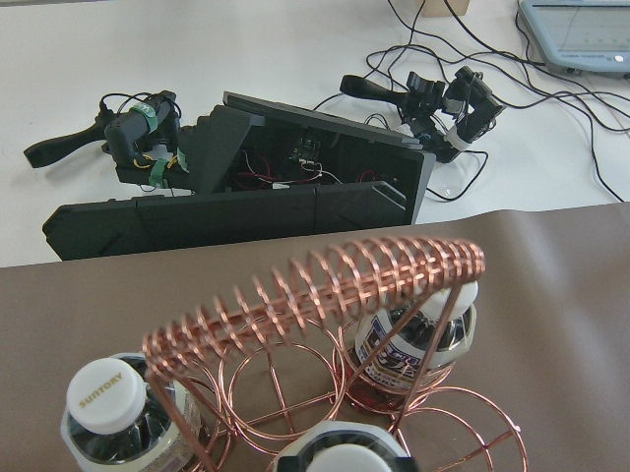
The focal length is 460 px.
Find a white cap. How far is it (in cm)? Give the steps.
Pixel: (105, 397)
Edge pixels: (80, 370), (132, 422)
Size in the image = √((132 − 80)² + (422 − 370)²) = 74 px
True size ≈ 3.4 cm
Distance = focal length × true size ÷ size in the image = 460 × 3.4 ÷ 74 = 21.1 cm
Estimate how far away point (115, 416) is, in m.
0.20
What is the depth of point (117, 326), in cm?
44.1
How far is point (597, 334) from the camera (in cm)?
45.6
